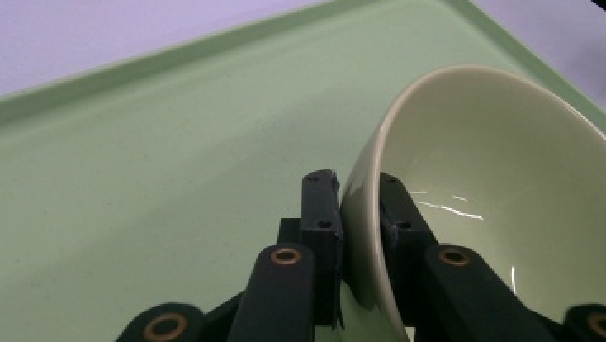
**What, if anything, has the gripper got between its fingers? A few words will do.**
The rim of a glossy, pale bowl

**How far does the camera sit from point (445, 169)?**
Close to 14.1 centimetres.

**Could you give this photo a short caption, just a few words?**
Robot gripper at work over a green tray

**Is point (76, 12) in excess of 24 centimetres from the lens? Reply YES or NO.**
NO

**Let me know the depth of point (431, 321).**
The depth is 6.5 centimetres.

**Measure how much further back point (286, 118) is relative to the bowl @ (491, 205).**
3.9 centimetres, approximately.

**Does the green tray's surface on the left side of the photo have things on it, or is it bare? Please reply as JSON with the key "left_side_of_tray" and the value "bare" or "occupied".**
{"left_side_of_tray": "bare"}

